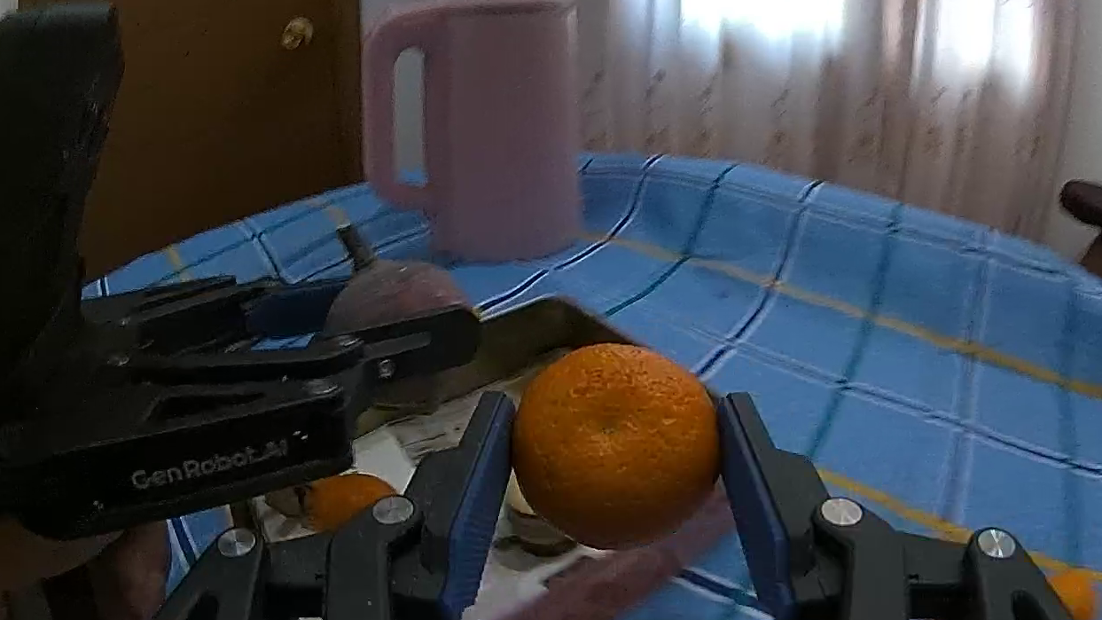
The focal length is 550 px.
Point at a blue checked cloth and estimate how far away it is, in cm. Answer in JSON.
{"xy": [962, 380], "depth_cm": 28.5}
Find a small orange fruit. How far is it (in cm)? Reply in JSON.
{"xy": [617, 432], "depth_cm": 10.3}
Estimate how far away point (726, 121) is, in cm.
122.7
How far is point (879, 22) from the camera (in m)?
1.153
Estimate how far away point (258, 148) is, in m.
0.898
